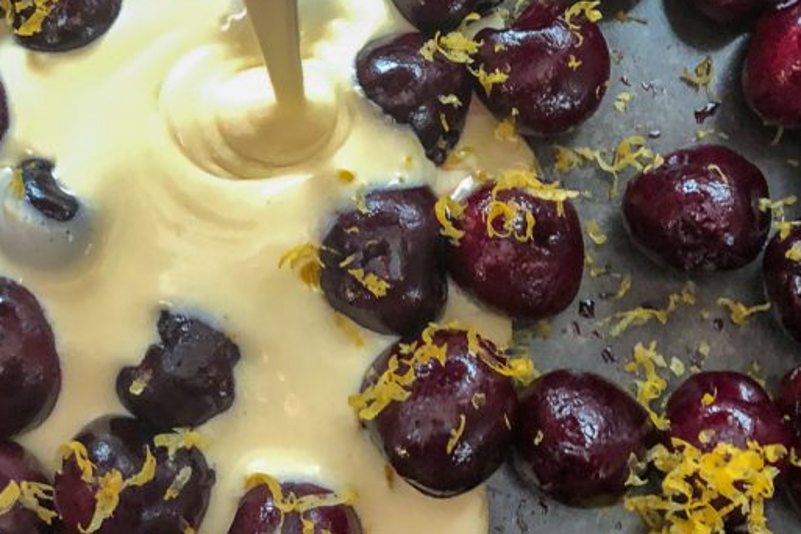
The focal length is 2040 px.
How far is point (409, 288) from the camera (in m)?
0.305
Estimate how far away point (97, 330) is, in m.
0.312
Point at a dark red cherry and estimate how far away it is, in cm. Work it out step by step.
Location: (442, 409)
Endpoints: (431, 327), (452, 495)
Span in pixels = sqrt((452 - 431)**2 + (495 - 327)**2) = 169 px
Physical span ~ 2.5 cm
Depth = focal length * physical span / span in pixels = 2040 * 2.5 / 169 = 30.2 cm
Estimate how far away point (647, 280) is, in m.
0.322
